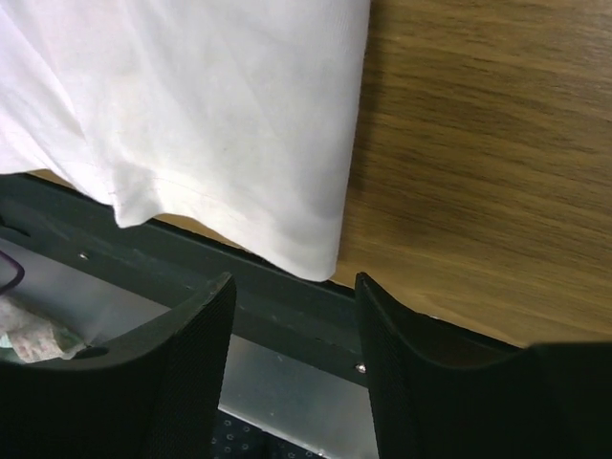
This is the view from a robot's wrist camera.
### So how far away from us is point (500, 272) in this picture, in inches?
5.8 inches

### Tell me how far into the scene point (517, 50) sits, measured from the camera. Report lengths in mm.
88 millimetres

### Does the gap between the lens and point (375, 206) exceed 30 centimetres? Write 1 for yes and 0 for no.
0

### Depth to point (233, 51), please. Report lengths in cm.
10.9 centimetres

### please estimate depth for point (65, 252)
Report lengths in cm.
33.0 centimetres

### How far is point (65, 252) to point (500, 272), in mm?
344 millimetres

